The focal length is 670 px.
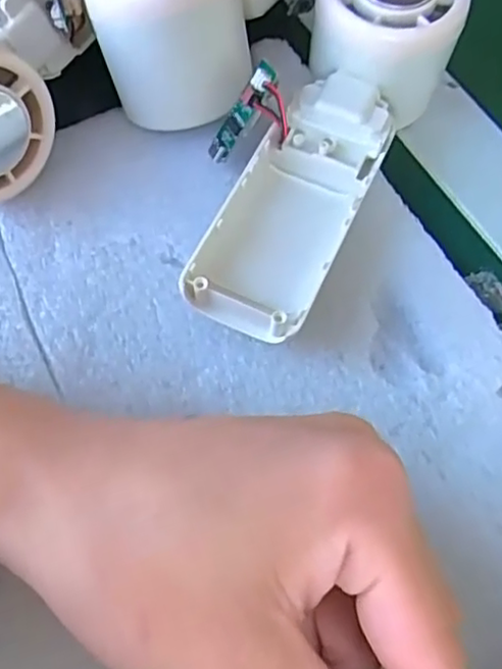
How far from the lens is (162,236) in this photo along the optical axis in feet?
0.812

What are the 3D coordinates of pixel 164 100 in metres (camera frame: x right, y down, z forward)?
(-0.033, -0.088, 0.249)

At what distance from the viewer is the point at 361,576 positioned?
0.139 metres

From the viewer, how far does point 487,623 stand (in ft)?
0.667

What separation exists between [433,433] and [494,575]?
0.045 metres

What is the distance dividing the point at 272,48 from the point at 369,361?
14.4 cm

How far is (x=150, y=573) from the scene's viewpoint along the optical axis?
0.442 ft

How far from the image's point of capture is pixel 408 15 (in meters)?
0.242

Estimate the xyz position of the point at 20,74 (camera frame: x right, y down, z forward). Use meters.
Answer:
(-0.079, -0.089, 0.223)

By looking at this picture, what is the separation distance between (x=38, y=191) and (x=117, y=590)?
16.5 cm

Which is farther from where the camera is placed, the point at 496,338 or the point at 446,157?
the point at 446,157

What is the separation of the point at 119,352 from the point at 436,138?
0.538ft

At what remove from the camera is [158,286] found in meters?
0.241

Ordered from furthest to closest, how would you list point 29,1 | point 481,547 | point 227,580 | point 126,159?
point 126,159, point 29,1, point 481,547, point 227,580

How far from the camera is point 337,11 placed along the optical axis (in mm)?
250

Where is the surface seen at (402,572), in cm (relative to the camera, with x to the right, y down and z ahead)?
(3.0, 4.7, 13.6)

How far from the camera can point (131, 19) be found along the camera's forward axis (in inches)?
8.77

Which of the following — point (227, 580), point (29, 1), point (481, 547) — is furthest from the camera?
point (29, 1)

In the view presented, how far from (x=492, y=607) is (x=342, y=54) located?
0.644 feet

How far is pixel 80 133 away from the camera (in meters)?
0.267

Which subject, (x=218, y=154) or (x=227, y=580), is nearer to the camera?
(x=227, y=580)

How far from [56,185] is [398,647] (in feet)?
0.642

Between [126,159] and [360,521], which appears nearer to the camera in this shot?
[360,521]
